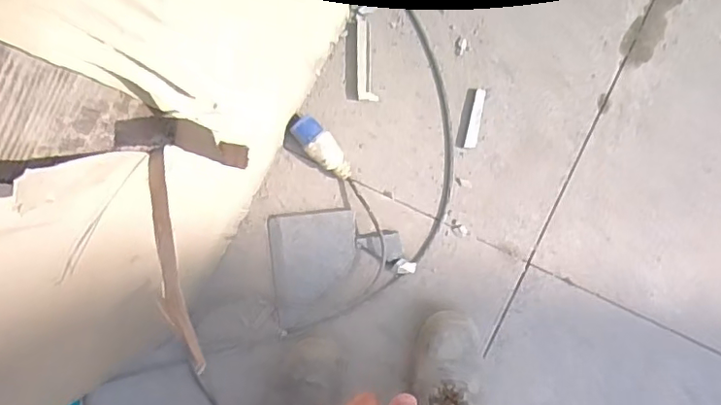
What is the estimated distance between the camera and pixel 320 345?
92.6 cm

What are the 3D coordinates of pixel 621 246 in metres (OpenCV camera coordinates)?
(0.429, 0.072, 0.928)

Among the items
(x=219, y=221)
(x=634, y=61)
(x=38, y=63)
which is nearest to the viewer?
(x=38, y=63)

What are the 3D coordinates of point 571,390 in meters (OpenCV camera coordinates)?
(0.352, 0.315, 0.943)

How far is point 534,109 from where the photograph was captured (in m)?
0.935

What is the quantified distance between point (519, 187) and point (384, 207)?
8.88 inches

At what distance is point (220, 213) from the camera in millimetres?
814

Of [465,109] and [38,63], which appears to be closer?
[38,63]

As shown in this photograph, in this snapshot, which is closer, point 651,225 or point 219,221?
point 219,221

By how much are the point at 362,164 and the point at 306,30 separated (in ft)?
0.791

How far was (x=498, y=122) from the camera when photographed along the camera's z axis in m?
0.935

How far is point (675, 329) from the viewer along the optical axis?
0.921 meters

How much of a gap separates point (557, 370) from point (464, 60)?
537 mm

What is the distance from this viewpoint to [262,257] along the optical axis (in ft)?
3.089

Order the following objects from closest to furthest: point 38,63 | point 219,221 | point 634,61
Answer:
point 38,63 < point 219,221 < point 634,61

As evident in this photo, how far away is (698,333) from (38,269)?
37.57 inches

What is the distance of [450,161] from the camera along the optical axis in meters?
0.935

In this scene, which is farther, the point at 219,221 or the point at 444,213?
the point at 444,213

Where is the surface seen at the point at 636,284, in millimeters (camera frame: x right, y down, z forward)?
(453, 134, 926)

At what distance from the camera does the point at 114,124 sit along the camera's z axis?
0.389m

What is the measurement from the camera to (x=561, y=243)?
3.064ft

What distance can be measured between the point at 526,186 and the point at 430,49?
0.276 m

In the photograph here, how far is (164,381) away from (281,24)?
62.3 centimetres
